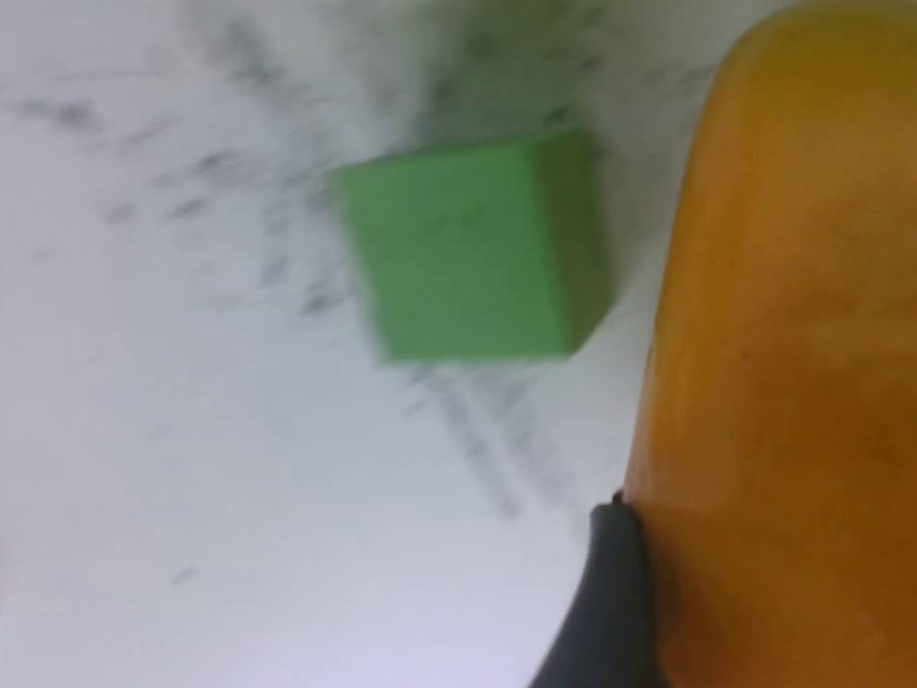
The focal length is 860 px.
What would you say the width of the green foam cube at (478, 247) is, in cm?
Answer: approximately 4.5 cm
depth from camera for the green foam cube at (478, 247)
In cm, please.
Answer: approximately 13.4 cm
